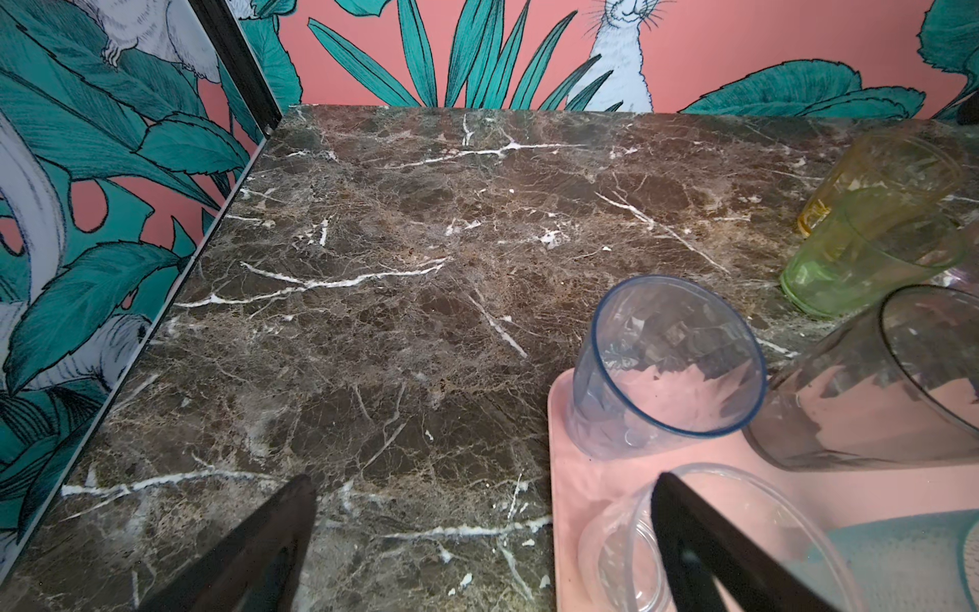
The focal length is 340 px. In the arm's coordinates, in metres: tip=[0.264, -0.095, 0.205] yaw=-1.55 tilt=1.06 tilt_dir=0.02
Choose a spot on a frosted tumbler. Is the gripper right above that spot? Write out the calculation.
Frosted tumbler: pixel (872, 400)
Going straight down, the gripper lands at: (473, 526)
Gap right in the picture ≈ 0.212 m
Gap up in the picture ≈ 0.049 m
Picture right, in the arm's axes = (cos(yaw), sin(yaw)) = (cos(-1.55), sin(-1.55)) = (0.021, -1.000)
Picture up, in the arm's axes = (-sin(yaw), cos(yaw)) = (1.000, 0.021)
Move = gap right × picture right + gap up × picture up = 0.212 × (0.021, -1.000) + 0.049 × (1.000, 0.021) = (0.053, -0.211) m
New position = tip + move = (0.264, -0.095) + (0.053, -0.211) = (0.317, -0.306) m
Distance to move = √(0.053² + (-0.211)²) = 0.218 m
Lined up (within 0.02 m)? 0.218 ≥ 0.02, so no
